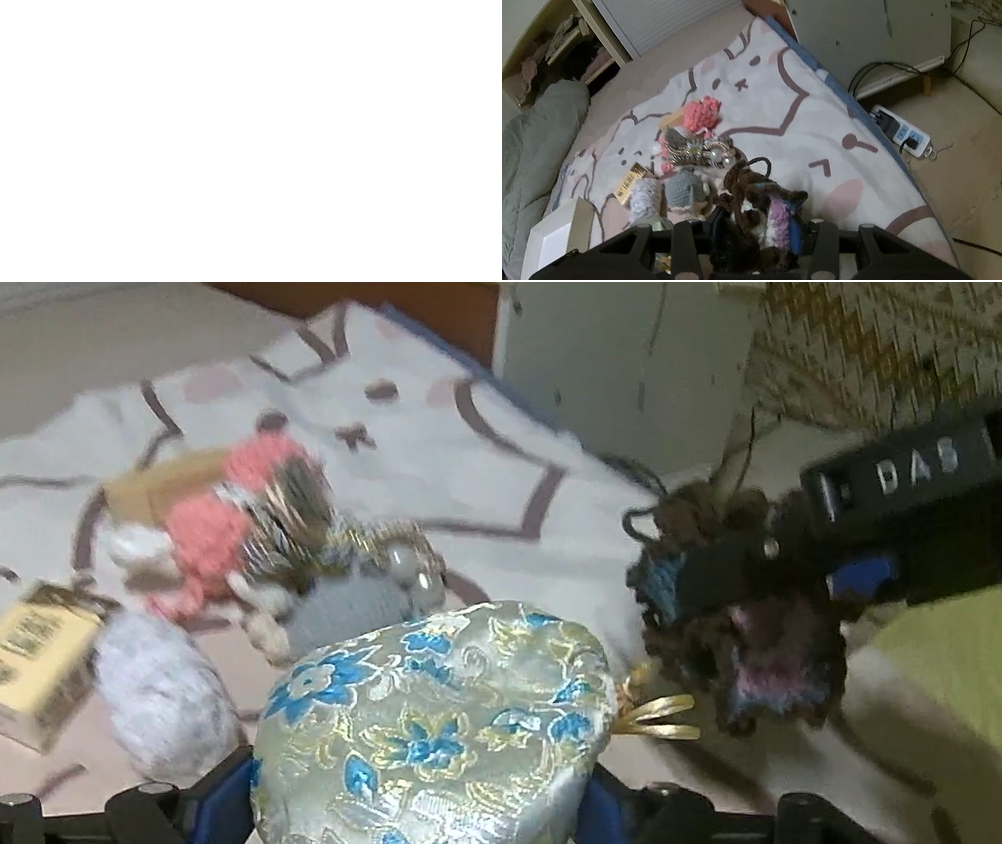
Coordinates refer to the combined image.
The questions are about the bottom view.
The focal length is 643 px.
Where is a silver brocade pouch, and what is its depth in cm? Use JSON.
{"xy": [430, 755], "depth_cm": 12.3}
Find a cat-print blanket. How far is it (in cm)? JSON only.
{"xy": [456, 449], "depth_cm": 40.4}
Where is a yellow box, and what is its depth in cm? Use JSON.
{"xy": [26, 662], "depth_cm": 23.1}
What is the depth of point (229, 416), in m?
0.438
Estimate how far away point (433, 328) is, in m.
0.493
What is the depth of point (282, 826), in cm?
12.0
